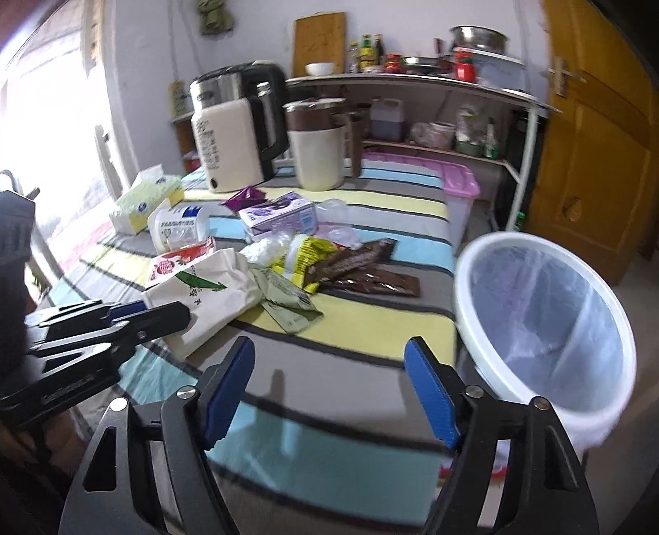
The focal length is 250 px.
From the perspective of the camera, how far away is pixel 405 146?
3.408ft

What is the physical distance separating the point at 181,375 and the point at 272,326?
0.082m

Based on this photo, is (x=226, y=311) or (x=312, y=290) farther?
(x=312, y=290)

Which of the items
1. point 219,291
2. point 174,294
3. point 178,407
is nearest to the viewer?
point 178,407

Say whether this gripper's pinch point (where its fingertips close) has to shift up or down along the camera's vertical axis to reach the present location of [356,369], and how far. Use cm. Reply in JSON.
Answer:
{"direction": "down", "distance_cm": 2.4}

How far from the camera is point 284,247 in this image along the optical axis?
233mm

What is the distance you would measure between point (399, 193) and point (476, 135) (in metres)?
0.939

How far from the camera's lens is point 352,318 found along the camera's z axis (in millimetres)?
188

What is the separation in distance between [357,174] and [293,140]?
0.105 m

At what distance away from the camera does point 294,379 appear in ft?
0.504

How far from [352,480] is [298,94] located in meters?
1.369

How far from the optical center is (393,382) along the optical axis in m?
0.147

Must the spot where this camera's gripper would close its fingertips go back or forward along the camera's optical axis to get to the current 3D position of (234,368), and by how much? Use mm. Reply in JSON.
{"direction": "back", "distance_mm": 37}

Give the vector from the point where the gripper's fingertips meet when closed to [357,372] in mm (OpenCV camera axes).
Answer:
(18, 25, 26)

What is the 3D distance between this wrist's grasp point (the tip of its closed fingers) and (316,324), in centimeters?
5.8

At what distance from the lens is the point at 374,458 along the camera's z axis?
11.2 centimetres

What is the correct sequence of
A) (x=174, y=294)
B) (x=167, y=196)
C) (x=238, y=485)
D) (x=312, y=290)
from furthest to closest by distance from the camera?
1. (x=167, y=196)
2. (x=312, y=290)
3. (x=174, y=294)
4. (x=238, y=485)

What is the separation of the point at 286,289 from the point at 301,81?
39.24 inches

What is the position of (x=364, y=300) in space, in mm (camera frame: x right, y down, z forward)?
(30, 19, 201)

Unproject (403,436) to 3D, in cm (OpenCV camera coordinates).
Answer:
(4.3, 9.2, 12.0)

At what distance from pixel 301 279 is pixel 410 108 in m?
1.275

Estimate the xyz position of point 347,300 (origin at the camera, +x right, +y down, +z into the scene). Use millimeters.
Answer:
(16, 19, 202)

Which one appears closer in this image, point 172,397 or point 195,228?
point 172,397

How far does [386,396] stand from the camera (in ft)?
0.459

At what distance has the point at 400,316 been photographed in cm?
18.6

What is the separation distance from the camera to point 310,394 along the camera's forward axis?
0.145 metres

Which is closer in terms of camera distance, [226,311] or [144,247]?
[226,311]
